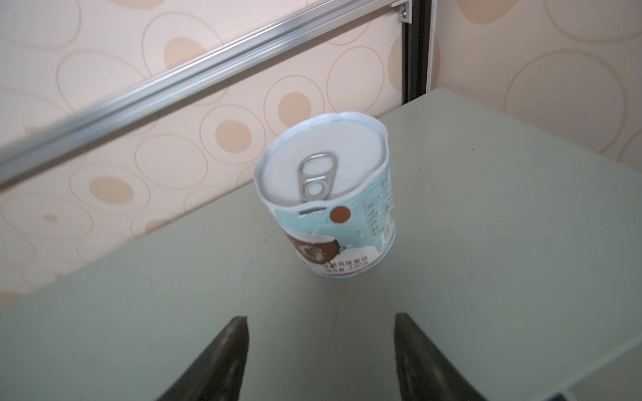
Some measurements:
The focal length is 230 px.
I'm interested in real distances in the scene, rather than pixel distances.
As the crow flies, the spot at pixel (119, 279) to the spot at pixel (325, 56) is fourteen inches.
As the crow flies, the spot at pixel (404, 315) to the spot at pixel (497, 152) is six inches.
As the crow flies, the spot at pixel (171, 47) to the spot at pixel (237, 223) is ten inches.
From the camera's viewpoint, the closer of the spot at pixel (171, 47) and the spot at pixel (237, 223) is the spot at pixel (237, 223).
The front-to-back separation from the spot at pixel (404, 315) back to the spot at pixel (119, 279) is four inches.
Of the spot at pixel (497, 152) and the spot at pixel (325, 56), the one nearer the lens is the spot at pixel (497, 152).
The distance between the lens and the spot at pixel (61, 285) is eight inches.
